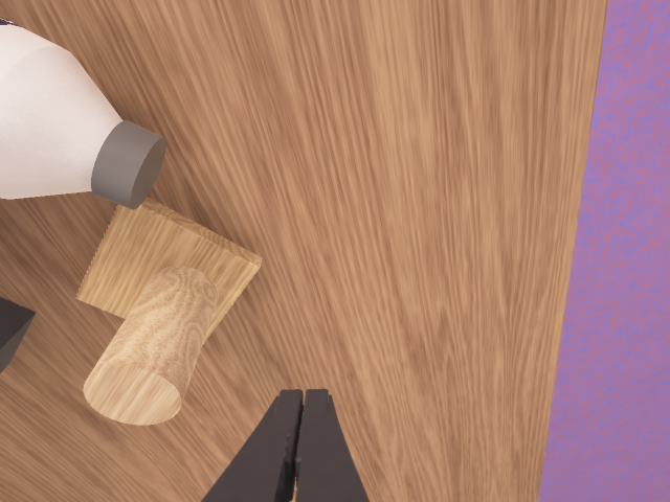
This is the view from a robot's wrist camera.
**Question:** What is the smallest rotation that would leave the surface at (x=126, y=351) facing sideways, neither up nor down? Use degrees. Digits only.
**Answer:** 0

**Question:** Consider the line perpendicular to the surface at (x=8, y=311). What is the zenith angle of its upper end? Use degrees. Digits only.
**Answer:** 90

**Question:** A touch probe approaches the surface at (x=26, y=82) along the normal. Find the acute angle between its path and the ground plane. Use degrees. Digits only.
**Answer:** 32

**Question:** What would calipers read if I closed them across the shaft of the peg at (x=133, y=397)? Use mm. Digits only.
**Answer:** 35

